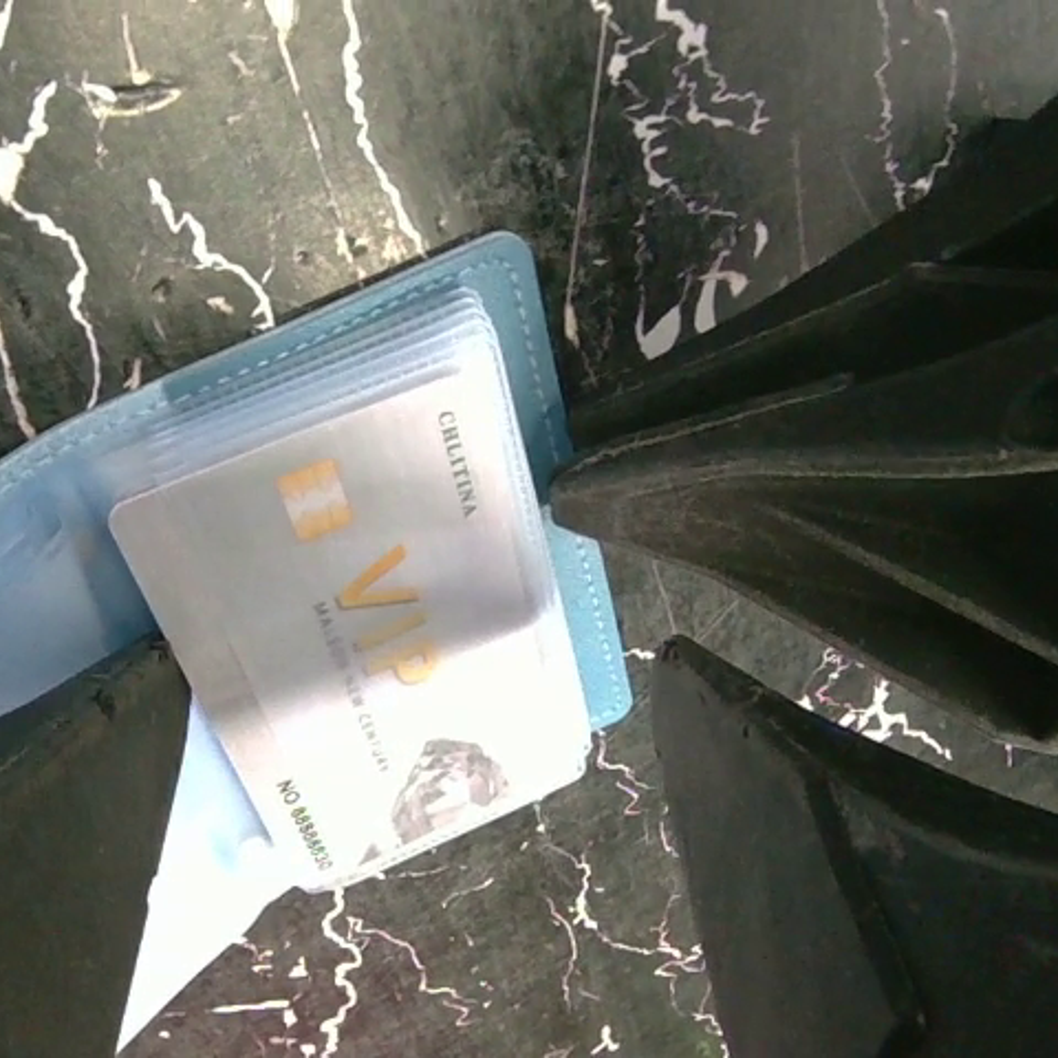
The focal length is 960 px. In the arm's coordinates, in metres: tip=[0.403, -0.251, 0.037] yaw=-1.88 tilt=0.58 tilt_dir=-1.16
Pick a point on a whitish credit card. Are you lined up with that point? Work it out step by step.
Whitish credit card: pixel (336, 556)
Going straight down, the gripper lands at: (407, 639)
Offset right in the picture ≈ -0.011 m
Offset up in the picture ≈ 0.018 m
Picture right, in the arm's axes = (cos(yaw), sin(yaw)) = (cos(-1.88), sin(-1.88)) = (-0.304, -0.953)
Picture up, in the arm's axes = (-sin(yaw), cos(yaw)) = (0.953, -0.304)
Move = offset right × picture right + offset up × picture up = -0.011 × (-0.304, -0.953) + 0.018 × (0.953, -0.304) = (0.020, 0.005) m
Goal = tip + move = (0.403, -0.251) + (0.020, 0.005) = (0.423, -0.246) m
Length of the move = √(0.020² + 0.005²) = 0.021 m
Lined up (within 0.02 m)? 0.021 ≥ 0.02, so no
